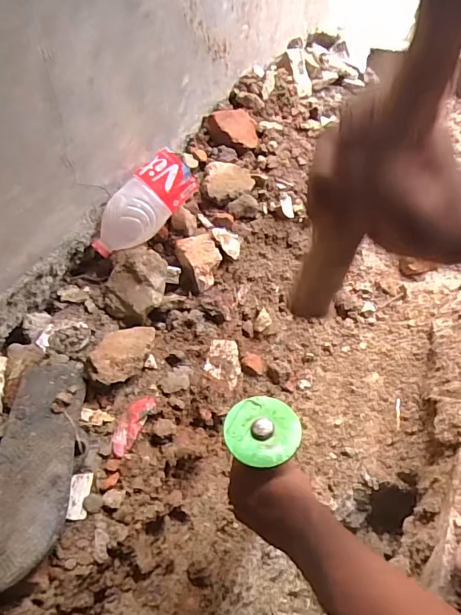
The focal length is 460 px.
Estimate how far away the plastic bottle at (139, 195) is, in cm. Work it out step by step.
Endpoints: (184, 163), (98, 252)
Actual span ≈ 20.1 cm
Span in pixels = √((184 - 98)² + (252 - 163)²) = 124 px
Distance = focal length · actual span / span in pixels = 460 · 20.1 / 124 = 74.6 cm
